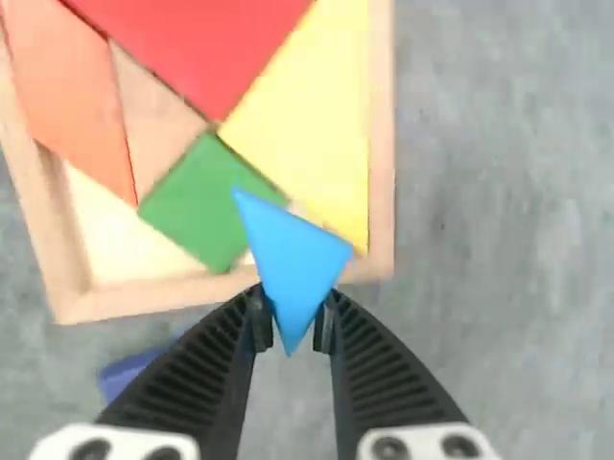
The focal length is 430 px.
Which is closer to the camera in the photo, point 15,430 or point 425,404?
point 425,404

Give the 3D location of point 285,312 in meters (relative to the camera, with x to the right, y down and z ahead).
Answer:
(-0.009, 0.023, 0.121)

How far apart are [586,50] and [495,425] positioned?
0.183m

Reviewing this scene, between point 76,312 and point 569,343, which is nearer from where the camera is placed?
point 76,312

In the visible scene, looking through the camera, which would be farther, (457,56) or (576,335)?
(576,335)

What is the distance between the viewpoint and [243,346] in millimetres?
103

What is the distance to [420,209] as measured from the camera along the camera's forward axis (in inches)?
6.86

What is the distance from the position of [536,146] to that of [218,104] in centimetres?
12.7

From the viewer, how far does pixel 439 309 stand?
0.633 feet

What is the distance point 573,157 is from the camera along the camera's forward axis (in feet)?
0.596

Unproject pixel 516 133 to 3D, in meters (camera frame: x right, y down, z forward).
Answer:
(0.079, -0.038, 0.172)

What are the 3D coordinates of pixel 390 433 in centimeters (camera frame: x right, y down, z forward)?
(1.3, 3.5, 7.5)

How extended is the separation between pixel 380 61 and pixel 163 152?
0.076 m

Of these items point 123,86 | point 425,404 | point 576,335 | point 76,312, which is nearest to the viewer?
point 425,404

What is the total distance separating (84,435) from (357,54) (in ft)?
0.406

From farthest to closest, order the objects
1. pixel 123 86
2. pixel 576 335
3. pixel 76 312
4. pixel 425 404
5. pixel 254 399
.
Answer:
pixel 576 335, pixel 254 399, pixel 76 312, pixel 123 86, pixel 425 404

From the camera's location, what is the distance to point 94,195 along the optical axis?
0.141 meters

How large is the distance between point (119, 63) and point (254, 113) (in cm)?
4.0

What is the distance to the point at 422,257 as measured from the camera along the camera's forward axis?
7.15 inches

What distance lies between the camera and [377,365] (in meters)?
0.096

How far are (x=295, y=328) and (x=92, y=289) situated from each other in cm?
7.5

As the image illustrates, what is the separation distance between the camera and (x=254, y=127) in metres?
0.138

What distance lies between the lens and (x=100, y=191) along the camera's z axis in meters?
0.141
